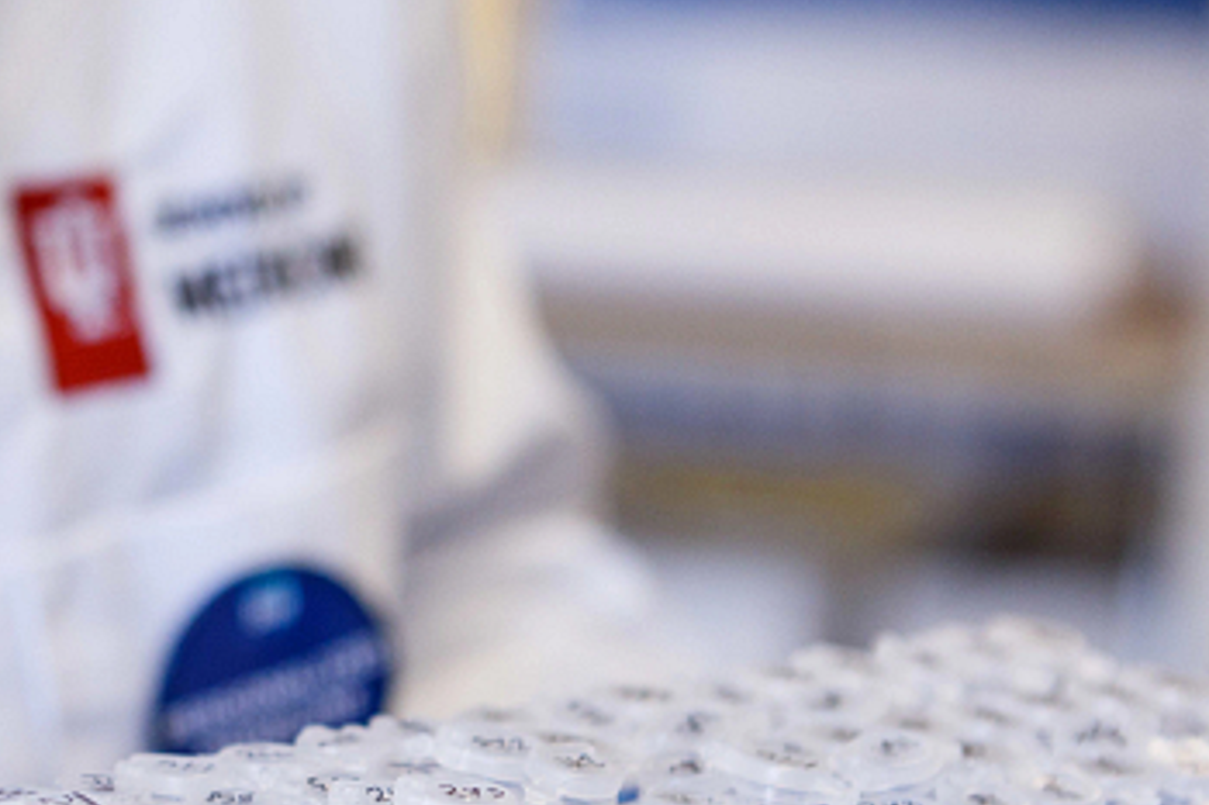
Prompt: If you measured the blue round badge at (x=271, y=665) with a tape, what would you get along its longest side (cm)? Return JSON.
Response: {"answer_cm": 4.5}

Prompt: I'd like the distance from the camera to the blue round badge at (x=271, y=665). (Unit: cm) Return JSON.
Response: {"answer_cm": 58.2}

